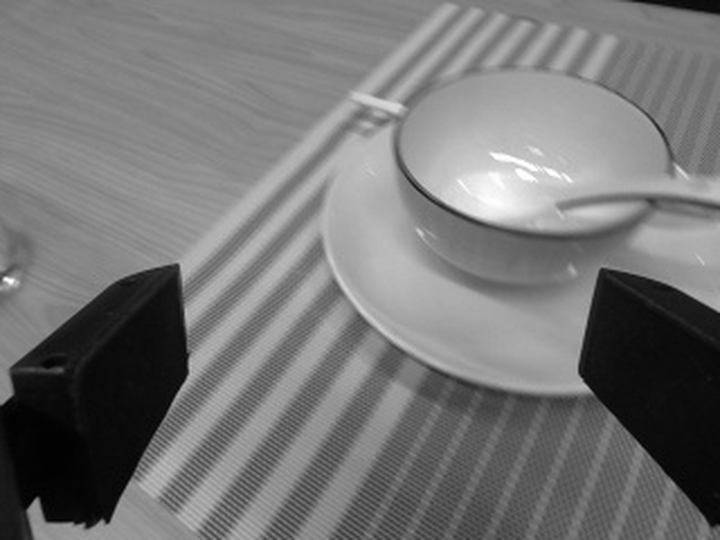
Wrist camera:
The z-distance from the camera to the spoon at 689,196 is 199 millimeters.
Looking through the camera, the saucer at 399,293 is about 248 millimeters away.
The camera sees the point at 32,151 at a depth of 345 millimeters.
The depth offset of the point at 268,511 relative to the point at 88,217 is -108 millimeters.
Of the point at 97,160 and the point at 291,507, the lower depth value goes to the point at 291,507.
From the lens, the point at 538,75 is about 249 millimeters away.
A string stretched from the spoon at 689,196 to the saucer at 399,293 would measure 128 millimeters.
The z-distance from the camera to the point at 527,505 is 192 millimeters.
